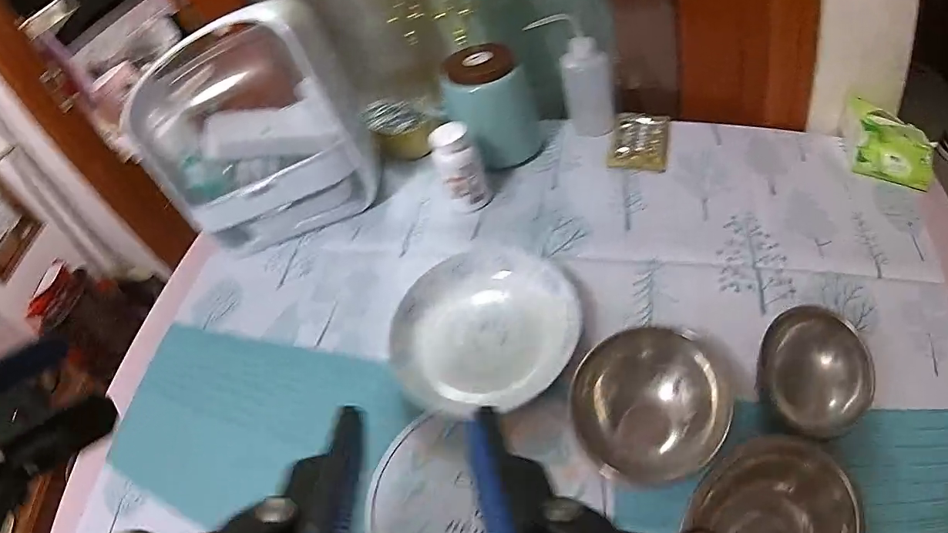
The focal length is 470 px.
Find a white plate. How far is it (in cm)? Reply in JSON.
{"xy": [489, 327], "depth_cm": 44.4}
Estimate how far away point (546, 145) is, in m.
0.571
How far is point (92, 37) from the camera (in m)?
1.380
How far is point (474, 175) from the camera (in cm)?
50.6
